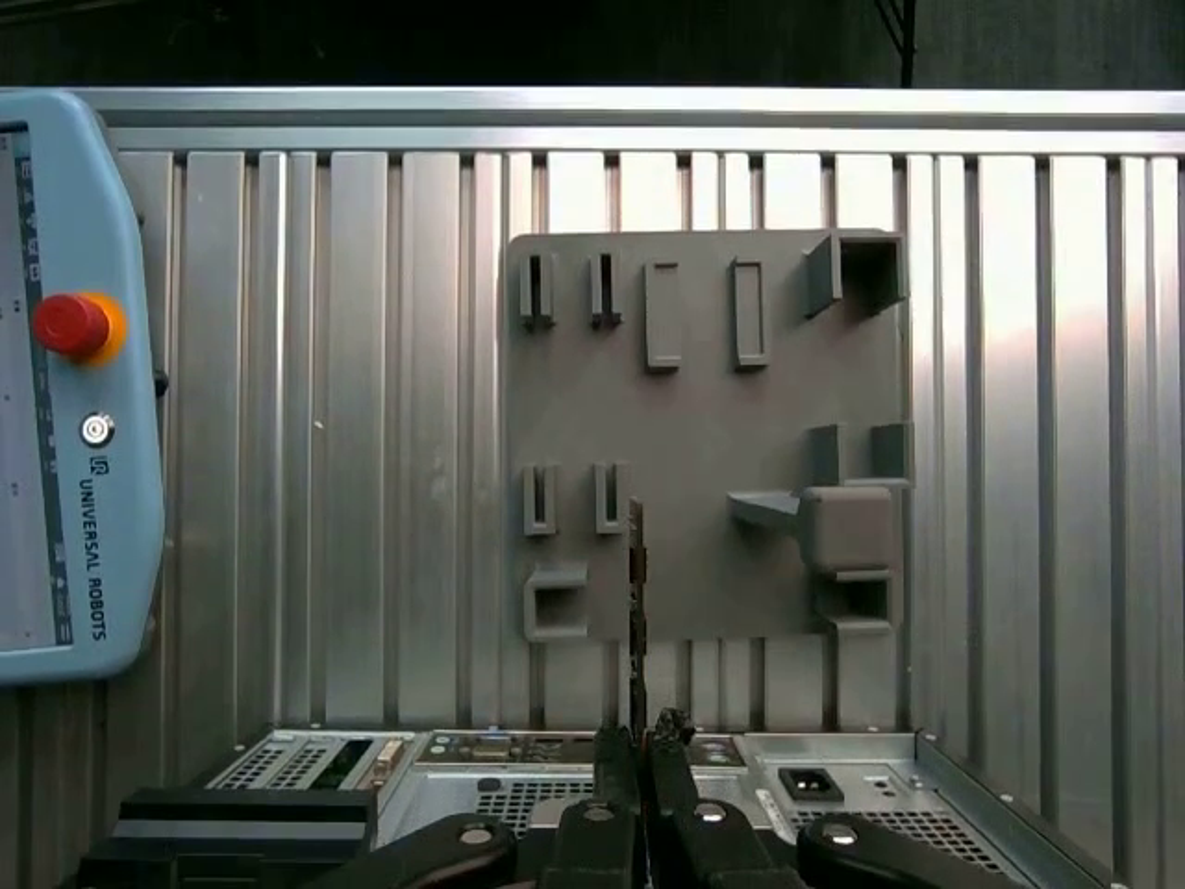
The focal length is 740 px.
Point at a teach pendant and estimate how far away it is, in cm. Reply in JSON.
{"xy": [58, 371], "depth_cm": 35.7}
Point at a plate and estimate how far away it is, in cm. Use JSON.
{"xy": [704, 371], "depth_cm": 39.1}
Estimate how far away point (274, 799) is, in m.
0.263
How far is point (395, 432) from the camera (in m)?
0.396
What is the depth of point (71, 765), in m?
0.392
